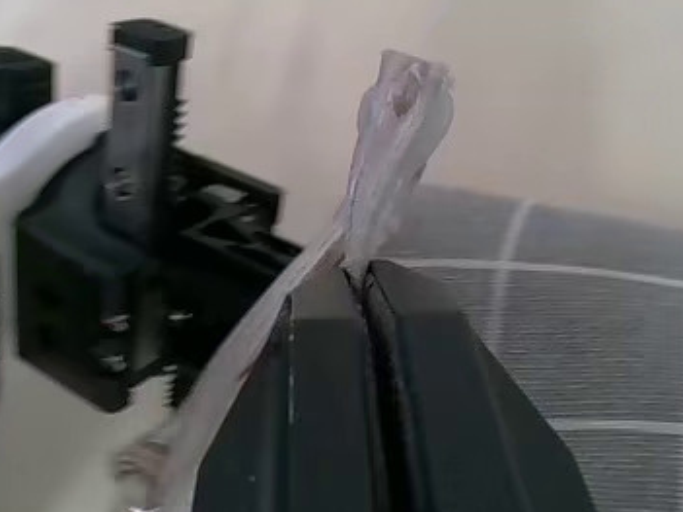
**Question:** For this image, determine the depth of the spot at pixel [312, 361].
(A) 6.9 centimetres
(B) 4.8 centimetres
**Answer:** A

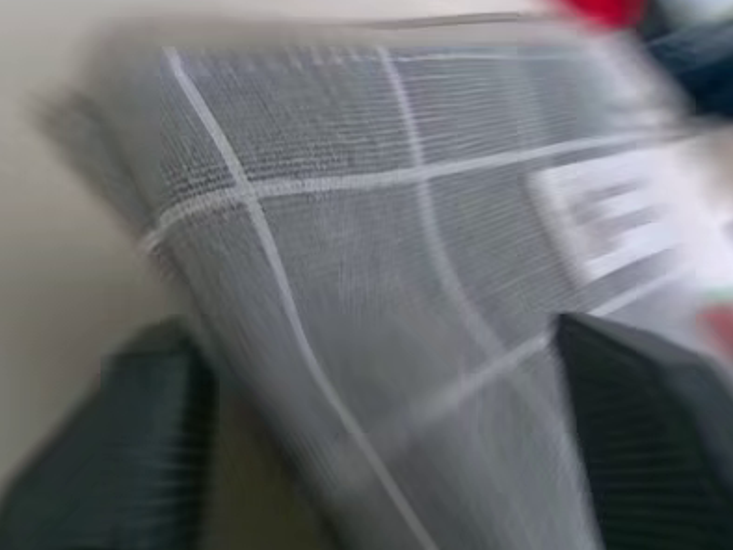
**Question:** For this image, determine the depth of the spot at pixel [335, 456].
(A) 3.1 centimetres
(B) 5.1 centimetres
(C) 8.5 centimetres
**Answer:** C

